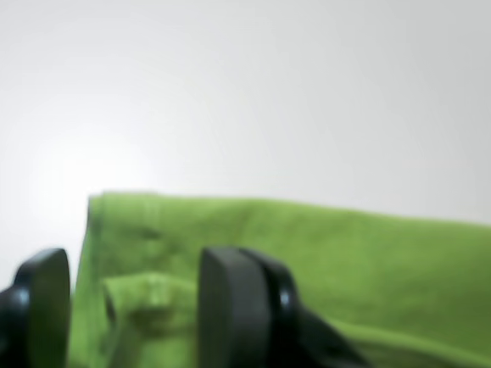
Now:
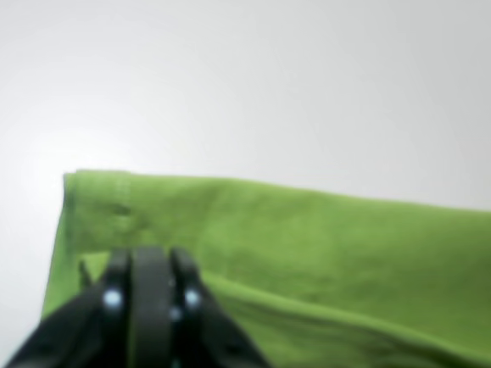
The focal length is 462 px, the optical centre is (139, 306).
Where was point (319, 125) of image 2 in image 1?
[354, 138]
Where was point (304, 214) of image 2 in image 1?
[344, 237]
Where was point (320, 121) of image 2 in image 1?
[355, 135]
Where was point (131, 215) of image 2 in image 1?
[160, 240]
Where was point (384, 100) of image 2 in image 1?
[422, 111]
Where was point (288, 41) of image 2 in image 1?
[320, 49]
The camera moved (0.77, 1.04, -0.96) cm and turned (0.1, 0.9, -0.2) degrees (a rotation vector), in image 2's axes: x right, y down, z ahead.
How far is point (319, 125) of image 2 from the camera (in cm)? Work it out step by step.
Same point in image 1: (354, 138)
Lens distortion: small
Corrected for the turn = (354, 138) rotated by (-0.1, -0.9, 0.2) degrees = (346, 141)
Disparity in x = 346 - 319 = 27 px
Pixels from centre = 346 - 139 = 207 px
Depth = (focal length * move right - pixels from centre * move ahead) / disparity = (462 * 0.77 - 207 * (-0.96)) / 27 = (355.74 - (-198.72)) / 27 = 554.46 / 27 = 20.5 cm
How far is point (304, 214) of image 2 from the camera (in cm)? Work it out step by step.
Same point in image 1: (344, 237)
Lens distortion: small
Corrected for the turn = (344, 237) rotated by (-0.1, -0.9, 0.2) degrees = (336, 239)
Disparity in x = 336 - 304 = 32 px
Pixels from centre = 336 - 139 = 197 px
Depth = (focal length * move right - pixels from centre * move ahead) / disparity = (462 * 0.77 - 197 * (-0.96)) / 32 = (355.74 - (-189.12)) / 32 = 544.86 / 32 = 17.0 cm
